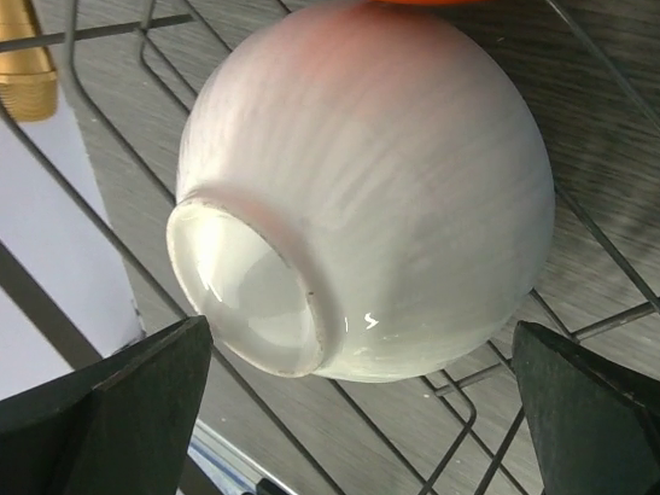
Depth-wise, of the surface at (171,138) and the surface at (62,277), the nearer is the surface at (171,138).
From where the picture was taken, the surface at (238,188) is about 11.4 centimeters away.
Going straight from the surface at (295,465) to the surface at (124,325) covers 25.5 centimeters.
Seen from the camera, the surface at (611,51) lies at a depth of 13.2 centimeters.
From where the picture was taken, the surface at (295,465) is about 42.2 centimeters away.
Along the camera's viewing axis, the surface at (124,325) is 56.5 centimeters out.
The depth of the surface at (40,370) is 50.5 centimeters.
